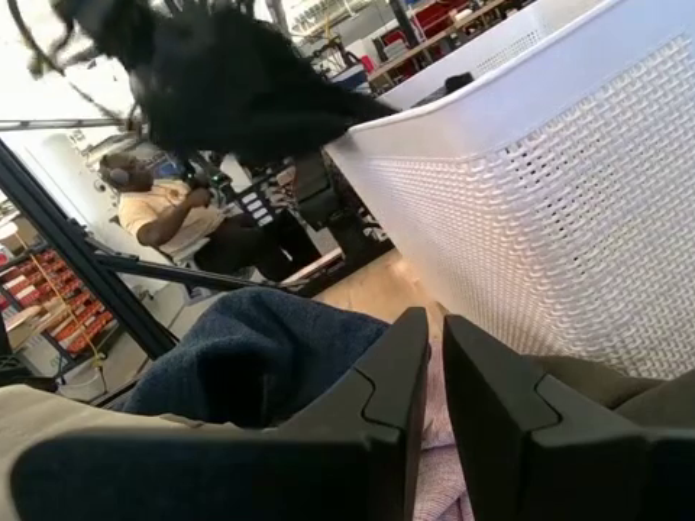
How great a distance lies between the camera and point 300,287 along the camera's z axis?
2.658 ft

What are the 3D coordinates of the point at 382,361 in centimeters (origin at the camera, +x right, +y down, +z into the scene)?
(0.6, 1.7, 7.8)

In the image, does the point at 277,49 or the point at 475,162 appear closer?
the point at 475,162

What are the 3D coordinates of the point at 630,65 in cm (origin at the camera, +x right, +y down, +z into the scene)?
(10.9, -7.5, 17.0)

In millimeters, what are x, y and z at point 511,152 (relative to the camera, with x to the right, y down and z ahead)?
(64, -42, 176)

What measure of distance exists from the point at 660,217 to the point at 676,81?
56 millimetres

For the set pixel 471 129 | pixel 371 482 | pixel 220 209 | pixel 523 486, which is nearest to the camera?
pixel 371 482

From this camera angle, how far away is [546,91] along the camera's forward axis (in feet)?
0.552

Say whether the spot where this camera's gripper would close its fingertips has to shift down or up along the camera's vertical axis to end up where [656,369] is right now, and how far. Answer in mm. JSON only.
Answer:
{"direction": "down", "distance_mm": 35}

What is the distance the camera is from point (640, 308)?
0.674ft

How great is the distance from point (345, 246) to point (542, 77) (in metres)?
0.624

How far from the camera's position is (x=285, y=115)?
1.037 feet

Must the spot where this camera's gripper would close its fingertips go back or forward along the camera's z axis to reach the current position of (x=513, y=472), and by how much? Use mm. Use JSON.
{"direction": "back", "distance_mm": 43}

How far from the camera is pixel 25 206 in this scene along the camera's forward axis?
2.387ft

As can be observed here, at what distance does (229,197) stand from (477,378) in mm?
2681

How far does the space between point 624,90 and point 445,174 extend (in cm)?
8.0

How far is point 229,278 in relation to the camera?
2.669 feet

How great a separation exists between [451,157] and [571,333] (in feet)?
0.331

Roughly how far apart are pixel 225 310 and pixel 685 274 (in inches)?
9.43

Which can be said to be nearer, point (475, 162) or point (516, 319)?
point (475, 162)

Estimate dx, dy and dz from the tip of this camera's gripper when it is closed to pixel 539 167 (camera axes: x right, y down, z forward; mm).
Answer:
(55, -56, 71)

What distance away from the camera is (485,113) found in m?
0.170

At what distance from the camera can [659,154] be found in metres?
0.184

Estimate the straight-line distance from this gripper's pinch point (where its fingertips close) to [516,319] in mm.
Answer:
180

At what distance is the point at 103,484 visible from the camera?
3.7 centimetres

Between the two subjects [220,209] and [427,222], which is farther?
[220,209]

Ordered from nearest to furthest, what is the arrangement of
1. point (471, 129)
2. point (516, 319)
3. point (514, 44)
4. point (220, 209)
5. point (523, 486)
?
point (523, 486) < point (471, 129) < point (516, 319) < point (514, 44) < point (220, 209)
